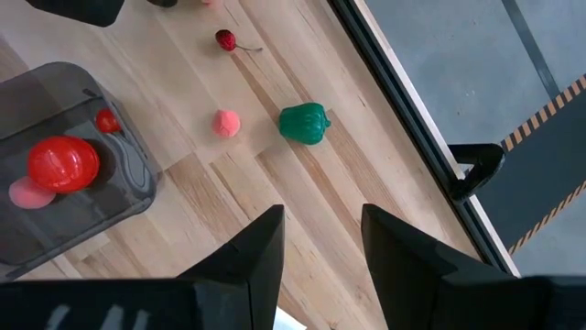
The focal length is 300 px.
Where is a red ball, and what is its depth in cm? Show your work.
Position in the image: (64, 160)
Endpoints: (63, 136), (63, 192)
Size in pixels = 192 − 136 = 56 px
Physical size ≈ 5.3 cm
Depth = focal length × physical size ÷ size in pixels = 300 × 5.3 ÷ 56 = 28.4 cm
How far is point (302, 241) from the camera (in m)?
0.369
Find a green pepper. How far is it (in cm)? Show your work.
Position in the image: (304, 123)
Endpoints: (278, 123), (330, 123)
Size in pixels = 330 − 278 = 52 px
Physical size ≈ 5.8 cm
Depth = focal length × physical size ÷ size in pixels = 300 × 5.8 ÷ 52 = 33.5 cm
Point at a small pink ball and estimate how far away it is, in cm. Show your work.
Position in the image: (31, 197)
Endpoints: (22, 207), (36, 184)
Size in pixels = √((36 − 22)² + (207 − 184)²) = 27 px
Physical size ≈ 2.5 cm
Depth = focal length × physical size ÷ size in pixels = 300 × 2.5 ÷ 27 = 27.8 cm
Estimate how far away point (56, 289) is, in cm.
3.5
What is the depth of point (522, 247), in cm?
150.5
